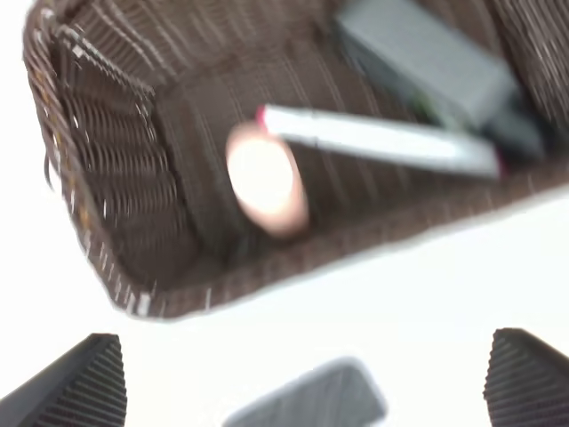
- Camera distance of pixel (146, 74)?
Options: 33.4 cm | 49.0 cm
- 33.4 cm
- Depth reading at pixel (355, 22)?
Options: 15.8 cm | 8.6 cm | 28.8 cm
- 28.8 cm
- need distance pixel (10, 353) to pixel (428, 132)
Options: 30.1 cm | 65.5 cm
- 30.1 cm
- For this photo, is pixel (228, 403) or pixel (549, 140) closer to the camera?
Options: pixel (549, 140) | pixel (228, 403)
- pixel (549, 140)
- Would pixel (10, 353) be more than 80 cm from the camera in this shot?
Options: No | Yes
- No
